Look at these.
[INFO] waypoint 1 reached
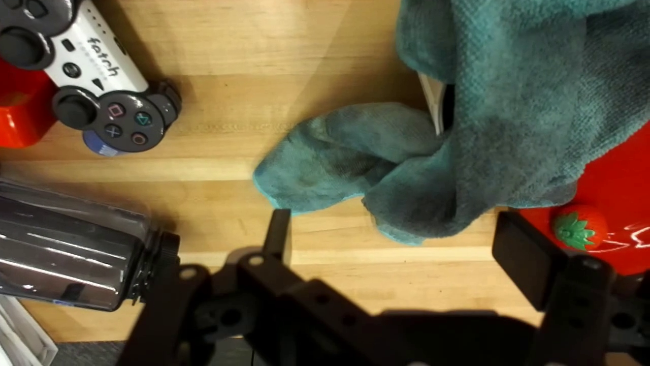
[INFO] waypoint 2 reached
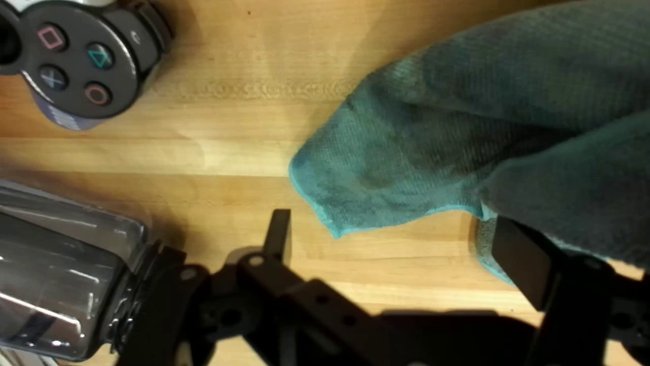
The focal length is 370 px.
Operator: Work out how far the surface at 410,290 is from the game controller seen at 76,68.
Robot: about 25.4 centimeters
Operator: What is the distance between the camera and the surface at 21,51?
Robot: about 14.4 centimeters
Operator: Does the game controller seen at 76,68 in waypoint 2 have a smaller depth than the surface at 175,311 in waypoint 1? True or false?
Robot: false
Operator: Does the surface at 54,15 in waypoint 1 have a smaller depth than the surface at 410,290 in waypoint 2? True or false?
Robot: true
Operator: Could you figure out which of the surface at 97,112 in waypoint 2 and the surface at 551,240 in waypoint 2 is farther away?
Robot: the surface at 97,112 in waypoint 2
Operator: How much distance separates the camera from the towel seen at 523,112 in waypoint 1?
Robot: about 15.7 centimeters
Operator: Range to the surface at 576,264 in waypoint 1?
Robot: about 11.5 centimeters
